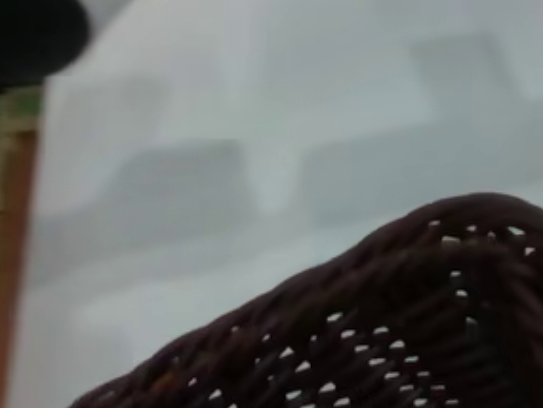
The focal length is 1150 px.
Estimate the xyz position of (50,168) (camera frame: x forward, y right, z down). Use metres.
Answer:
(0.576, -0.106, -0.017)

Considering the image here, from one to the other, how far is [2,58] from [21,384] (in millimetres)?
134

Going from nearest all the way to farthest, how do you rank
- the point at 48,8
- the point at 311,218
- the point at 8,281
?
the point at 48,8
the point at 311,218
the point at 8,281

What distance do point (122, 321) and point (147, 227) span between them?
0.185 ft

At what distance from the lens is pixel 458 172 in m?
0.54

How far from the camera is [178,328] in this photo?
1.599ft

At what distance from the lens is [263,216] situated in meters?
0.53

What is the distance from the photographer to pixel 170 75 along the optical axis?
620 mm

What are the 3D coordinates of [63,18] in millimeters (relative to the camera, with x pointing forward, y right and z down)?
(421, -73, -66)

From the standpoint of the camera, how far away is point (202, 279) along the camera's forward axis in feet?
1.66

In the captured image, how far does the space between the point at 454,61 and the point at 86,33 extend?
0.24 m

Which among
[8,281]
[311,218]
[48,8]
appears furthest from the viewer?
[8,281]

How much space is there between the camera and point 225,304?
0.49 m

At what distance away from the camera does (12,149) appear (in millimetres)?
1617

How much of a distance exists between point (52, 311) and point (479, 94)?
0.767 ft

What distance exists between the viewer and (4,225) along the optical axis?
1.51 metres

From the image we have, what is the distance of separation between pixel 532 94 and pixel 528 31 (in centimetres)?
5.4

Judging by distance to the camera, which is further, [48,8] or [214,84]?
[214,84]

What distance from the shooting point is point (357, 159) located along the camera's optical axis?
1.812 ft

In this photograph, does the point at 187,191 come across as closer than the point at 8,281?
Yes

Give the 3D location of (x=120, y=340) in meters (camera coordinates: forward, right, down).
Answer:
(0.487, -0.062, 0.057)

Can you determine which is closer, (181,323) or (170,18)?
(181,323)

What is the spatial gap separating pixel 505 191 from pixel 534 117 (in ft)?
0.18
